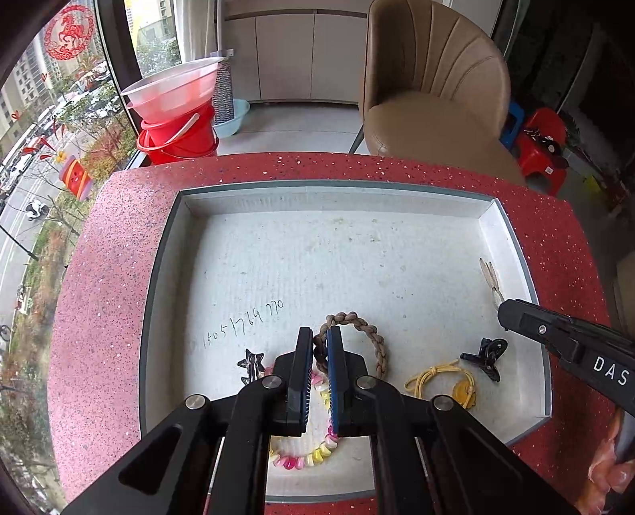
The distance from the chair at column 430, row 97 to the tray at column 166, row 254 is 0.876 m.
By my estimate, the chair at column 430, row 97 is 0.641 m from the camera.
Point column 390, row 272 has a depth from the camera of 0.181 m.
The camera is separated from the tray at column 166, row 254 by 0.155 m.
As for point column 382, row 321 and point column 499, row 143, the farther away is point column 499, row 143.
